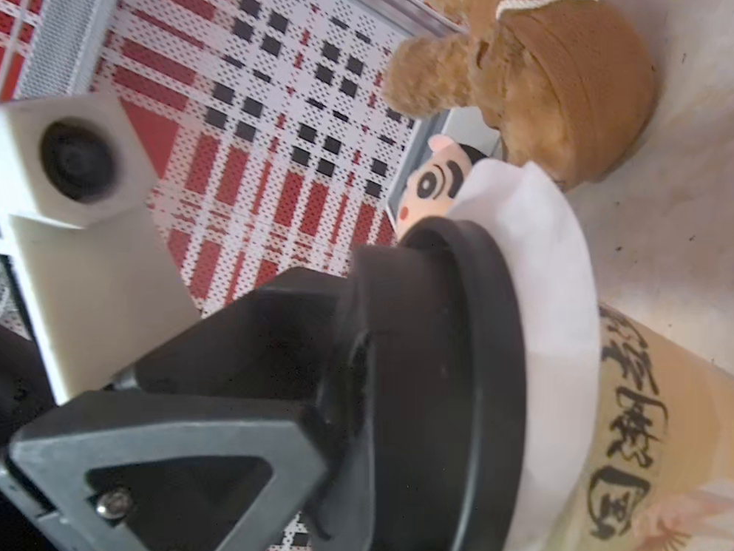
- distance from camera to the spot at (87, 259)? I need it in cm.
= 17.9
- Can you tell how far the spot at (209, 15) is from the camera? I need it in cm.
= 71.1
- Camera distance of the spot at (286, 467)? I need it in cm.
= 11.9
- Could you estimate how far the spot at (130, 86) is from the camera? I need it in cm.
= 68.8
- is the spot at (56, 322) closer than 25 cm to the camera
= Yes.
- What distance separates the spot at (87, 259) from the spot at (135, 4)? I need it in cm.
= 60.3
